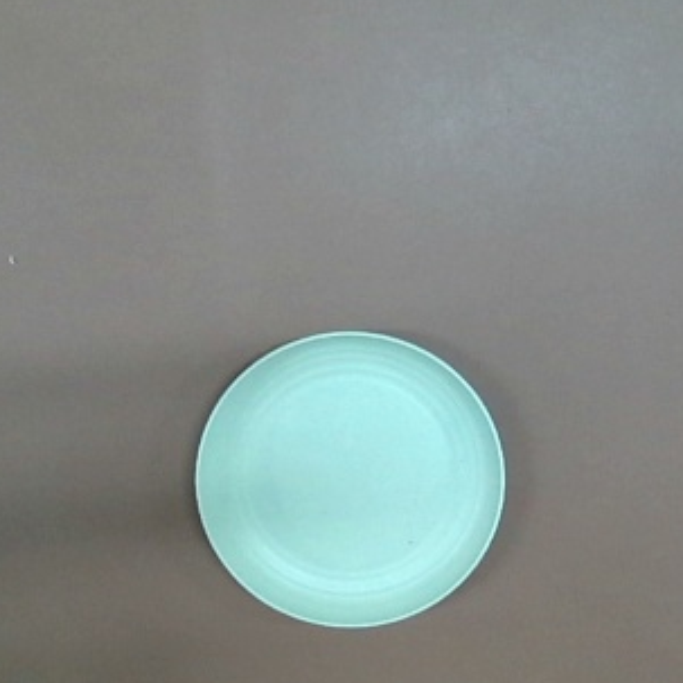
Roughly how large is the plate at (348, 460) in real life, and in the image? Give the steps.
Actual size ≈ 22.5 cm
Edges: (197, 480), (503, 480)
Size in the image = 503 - 197 = 306 px
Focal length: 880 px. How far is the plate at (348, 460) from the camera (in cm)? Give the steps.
Distance = focal length * actual size / size in the image = 880 * 22.5 / 306 = 64.7 cm
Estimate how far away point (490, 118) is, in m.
0.604
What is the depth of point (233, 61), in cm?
59.3
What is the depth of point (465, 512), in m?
0.654
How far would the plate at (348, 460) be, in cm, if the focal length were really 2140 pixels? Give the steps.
Distance = focal length * actual size / size in the image = 2140 * 22.5 / 306 = 157.4 cm
